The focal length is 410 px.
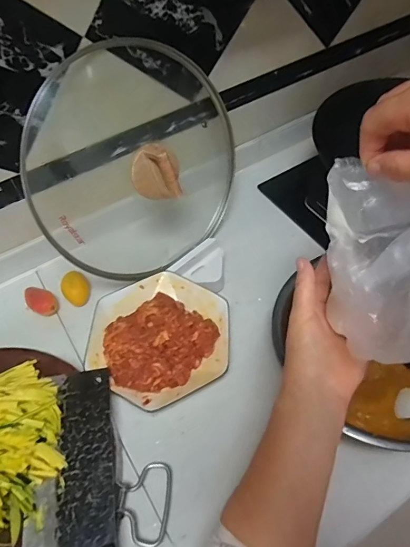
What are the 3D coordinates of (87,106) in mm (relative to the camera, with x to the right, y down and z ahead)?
(-172, -245, 607)

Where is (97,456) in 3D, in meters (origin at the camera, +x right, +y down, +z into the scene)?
(-0.124, 0.210, 0.475)

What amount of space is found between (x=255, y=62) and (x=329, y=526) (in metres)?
0.655

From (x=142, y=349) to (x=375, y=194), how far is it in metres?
0.354

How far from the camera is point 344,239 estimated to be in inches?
13.53

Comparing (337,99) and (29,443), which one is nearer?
(29,443)

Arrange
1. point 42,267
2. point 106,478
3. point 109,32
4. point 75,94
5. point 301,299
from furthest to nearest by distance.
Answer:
point 42,267 → point 75,94 → point 109,32 → point 106,478 → point 301,299

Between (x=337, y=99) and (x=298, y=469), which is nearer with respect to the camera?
(x=298, y=469)

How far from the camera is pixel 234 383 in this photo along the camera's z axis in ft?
1.876

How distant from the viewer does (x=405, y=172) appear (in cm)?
26.7

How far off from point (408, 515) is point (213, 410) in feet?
2.894

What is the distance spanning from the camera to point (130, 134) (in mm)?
634

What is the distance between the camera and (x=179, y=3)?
537 millimetres

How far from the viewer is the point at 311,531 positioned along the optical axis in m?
0.305

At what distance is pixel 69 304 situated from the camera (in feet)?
2.157

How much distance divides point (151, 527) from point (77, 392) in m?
0.178

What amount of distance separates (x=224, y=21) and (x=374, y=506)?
649 millimetres

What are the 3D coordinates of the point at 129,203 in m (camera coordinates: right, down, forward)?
(-0.132, -0.121, 0.720)

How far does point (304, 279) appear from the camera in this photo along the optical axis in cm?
38.4

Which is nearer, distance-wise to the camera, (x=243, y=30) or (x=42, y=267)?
(x=243, y=30)

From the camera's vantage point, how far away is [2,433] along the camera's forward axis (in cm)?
46.0

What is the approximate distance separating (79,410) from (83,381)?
37mm

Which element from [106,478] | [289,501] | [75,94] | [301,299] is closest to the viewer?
[289,501]
